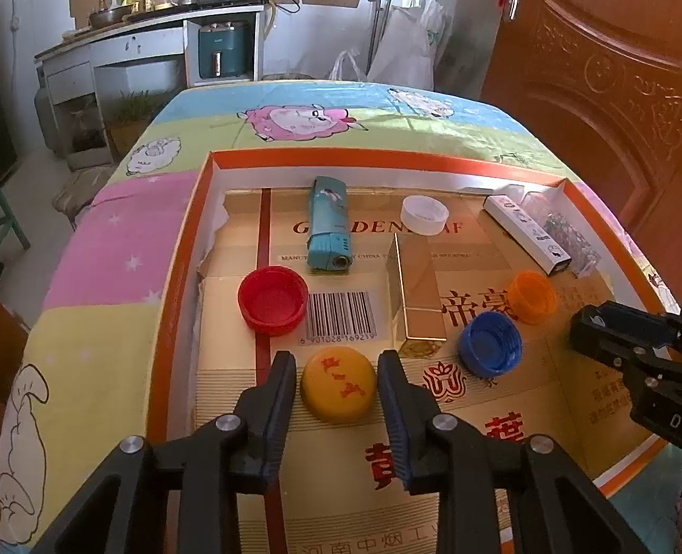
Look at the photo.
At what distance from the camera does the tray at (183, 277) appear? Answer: The tray at (183, 277) appears at a camera distance of 13.6 centimeters.
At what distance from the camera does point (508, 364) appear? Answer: Point (508, 364) appears at a camera distance of 13.1 centimeters.
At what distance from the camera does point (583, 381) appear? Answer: Point (583, 381) appears at a camera distance of 14.0 centimeters.
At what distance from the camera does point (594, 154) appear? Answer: Point (594, 154) appears at a camera distance of 50.0 centimeters.
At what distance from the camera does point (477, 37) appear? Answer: Point (477, 37) appears at a camera distance of 105.1 centimeters.
